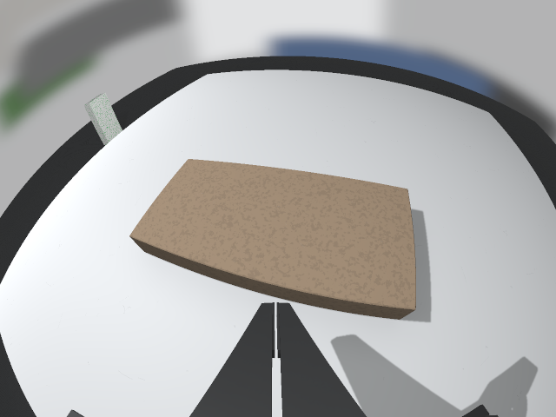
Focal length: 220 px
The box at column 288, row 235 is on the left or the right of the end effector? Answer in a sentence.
With the gripper as reference, the box at column 288, row 235 sits to the right.
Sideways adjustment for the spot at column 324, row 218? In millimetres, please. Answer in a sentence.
The side-to-side move that centers the gripper on the spot at column 324, row 218 is 38 mm to the right.
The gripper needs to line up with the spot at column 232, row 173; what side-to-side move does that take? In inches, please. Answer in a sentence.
To be in line with the spot at column 232, row 173, the fingertips should slide 1.6 in to the left.
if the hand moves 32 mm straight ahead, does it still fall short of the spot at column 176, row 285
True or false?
True
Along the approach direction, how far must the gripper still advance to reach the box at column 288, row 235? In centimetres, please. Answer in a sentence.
Along the tool axis, the box at column 288, row 235 sits beyond the tool tip by 5.5 cm.
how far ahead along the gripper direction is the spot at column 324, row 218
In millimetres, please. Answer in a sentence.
The along-axis distance from the fingertips to the spot at column 324, row 218 works out to 65 mm.
